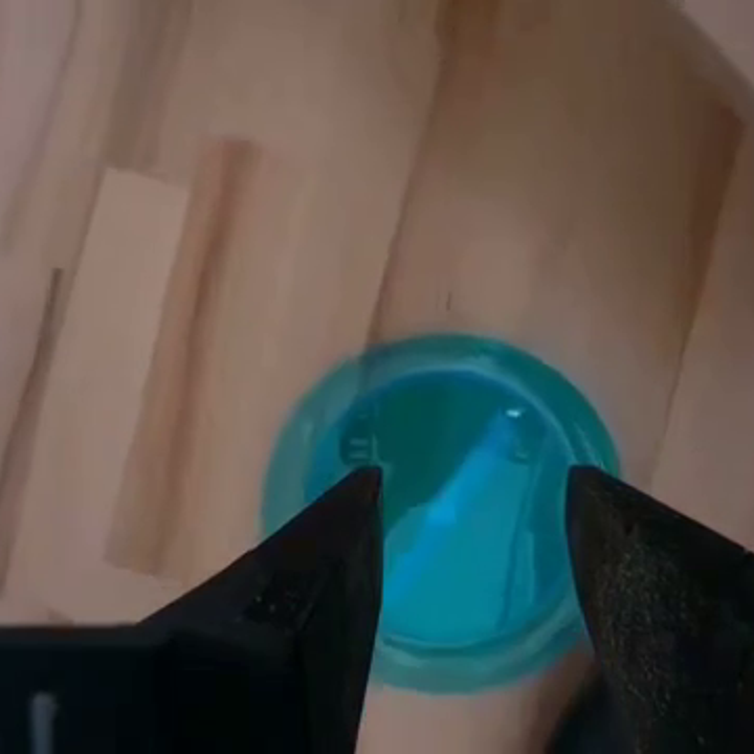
- axial distance tip to the teal plate located at (447, 409): 7.4 inches
